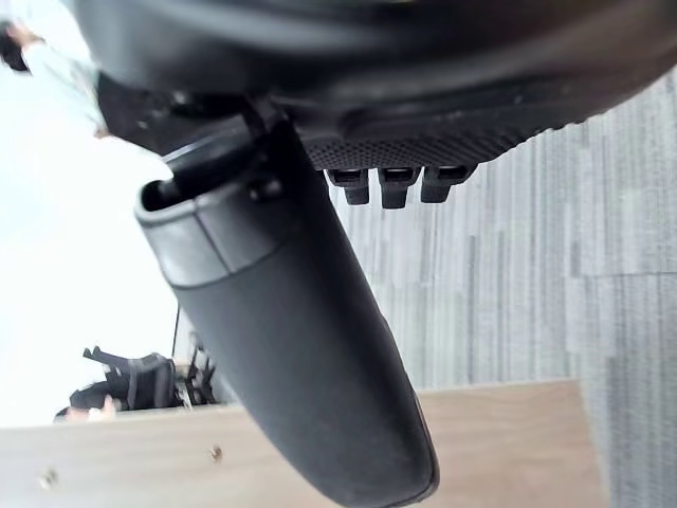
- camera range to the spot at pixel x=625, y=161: 0.578 m
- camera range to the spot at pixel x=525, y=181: 0.730 m
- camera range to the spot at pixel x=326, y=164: 0.072 m
